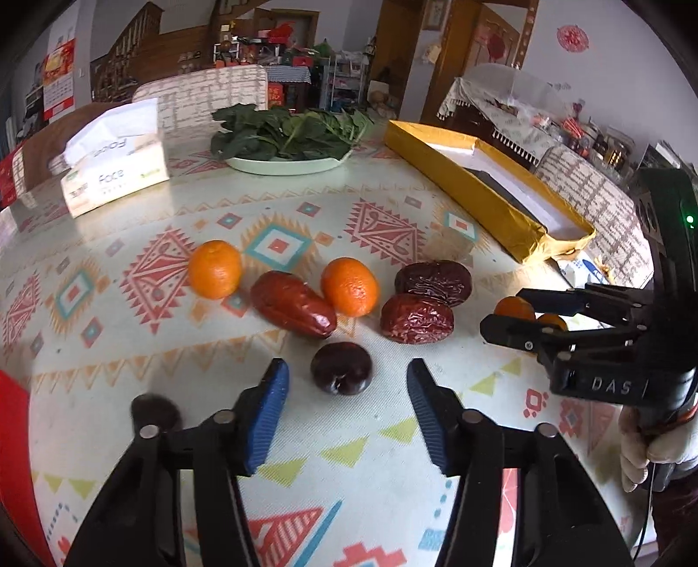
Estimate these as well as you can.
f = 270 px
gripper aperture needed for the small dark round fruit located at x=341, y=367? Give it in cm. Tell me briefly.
The small dark round fruit located at x=341, y=367 is approximately 3.0 cm in width.
